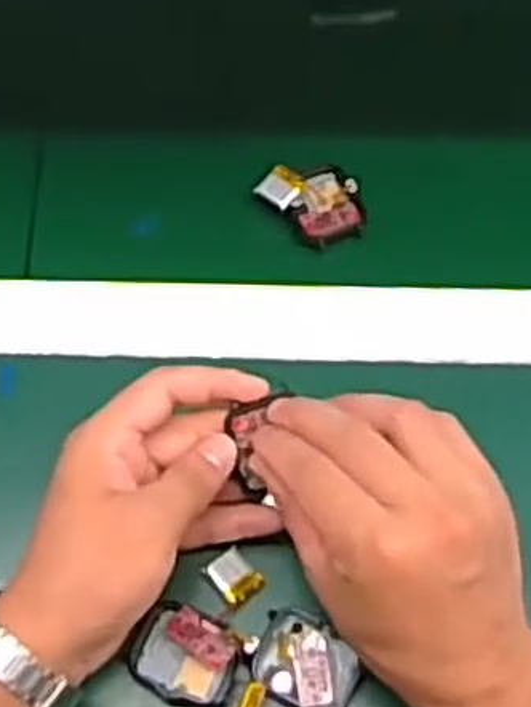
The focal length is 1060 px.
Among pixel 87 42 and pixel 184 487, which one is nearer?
pixel 184 487

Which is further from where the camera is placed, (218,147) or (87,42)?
(87,42)

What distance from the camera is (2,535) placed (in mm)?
479

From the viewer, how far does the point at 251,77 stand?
0.997 metres

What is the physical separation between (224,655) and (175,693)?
2.6cm

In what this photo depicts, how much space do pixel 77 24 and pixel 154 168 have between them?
0.334m

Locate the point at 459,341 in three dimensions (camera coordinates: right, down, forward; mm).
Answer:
(95, -6, 528)

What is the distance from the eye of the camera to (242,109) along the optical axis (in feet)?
3.292

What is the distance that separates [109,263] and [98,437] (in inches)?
5.80

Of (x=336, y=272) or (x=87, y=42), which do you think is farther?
(x=87, y=42)

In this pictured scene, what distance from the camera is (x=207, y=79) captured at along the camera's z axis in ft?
3.123

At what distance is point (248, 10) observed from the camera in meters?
0.960

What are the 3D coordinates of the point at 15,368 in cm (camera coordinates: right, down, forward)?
(-11.9, 0.7, 49.9)

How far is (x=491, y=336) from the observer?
53.1cm

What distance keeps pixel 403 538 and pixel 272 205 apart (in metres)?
0.224

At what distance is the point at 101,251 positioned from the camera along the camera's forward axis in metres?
0.546

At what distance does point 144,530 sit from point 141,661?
76 millimetres

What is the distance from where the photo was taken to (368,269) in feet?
1.788

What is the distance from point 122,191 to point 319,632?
247 millimetres

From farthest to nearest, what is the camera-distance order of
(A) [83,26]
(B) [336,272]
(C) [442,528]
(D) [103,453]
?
(A) [83,26] → (B) [336,272] → (D) [103,453] → (C) [442,528]

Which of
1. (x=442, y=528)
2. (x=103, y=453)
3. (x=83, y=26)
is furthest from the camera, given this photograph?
(x=83, y=26)

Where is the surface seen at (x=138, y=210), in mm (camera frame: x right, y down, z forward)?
(-66, -75, 551)

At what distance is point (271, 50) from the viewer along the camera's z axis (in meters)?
1.010
